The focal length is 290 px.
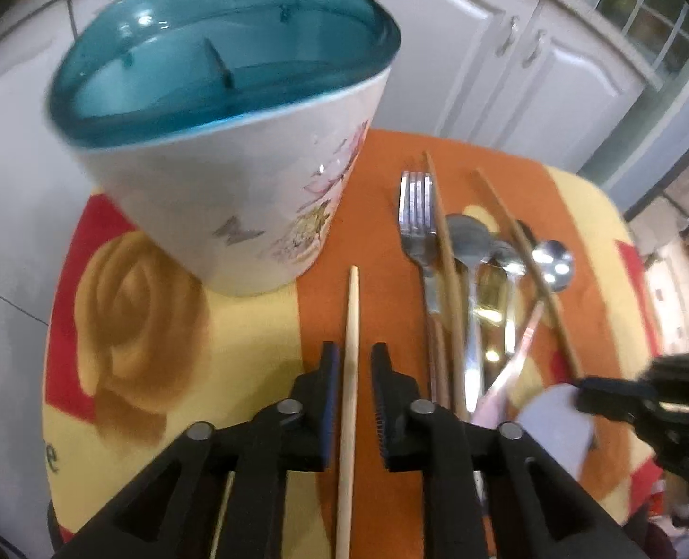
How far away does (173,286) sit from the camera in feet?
0.477

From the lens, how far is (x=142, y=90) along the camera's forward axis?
8.3 centimetres

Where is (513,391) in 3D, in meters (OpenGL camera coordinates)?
(0.100, -0.067, -0.143)

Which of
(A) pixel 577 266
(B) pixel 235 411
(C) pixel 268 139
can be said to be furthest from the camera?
(A) pixel 577 266

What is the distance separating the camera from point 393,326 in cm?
15.3

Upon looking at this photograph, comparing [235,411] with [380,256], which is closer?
[235,411]

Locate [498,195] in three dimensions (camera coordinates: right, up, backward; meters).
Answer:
(0.127, 0.070, -0.211)

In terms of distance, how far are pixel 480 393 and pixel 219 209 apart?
0.148 metres

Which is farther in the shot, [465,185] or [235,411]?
[465,185]

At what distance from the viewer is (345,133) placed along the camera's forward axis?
71 millimetres

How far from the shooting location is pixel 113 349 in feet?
0.404

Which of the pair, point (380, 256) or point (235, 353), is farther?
point (380, 256)

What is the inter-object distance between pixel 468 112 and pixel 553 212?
0.460 meters

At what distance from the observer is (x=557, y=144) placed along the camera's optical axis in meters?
0.589

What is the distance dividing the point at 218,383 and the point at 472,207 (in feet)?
0.668

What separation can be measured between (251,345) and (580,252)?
280 mm

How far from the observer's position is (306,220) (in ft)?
0.328

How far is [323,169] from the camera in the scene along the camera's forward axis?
0.079m

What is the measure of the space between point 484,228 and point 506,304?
0.174 feet

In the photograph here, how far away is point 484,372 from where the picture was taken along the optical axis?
0.470 feet

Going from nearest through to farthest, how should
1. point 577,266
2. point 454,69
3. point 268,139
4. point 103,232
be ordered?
point 268,139, point 103,232, point 577,266, point 454,69

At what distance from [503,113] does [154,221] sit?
0.730 m

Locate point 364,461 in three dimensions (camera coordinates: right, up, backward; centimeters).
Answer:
(0.9, -8.8, -12.1)
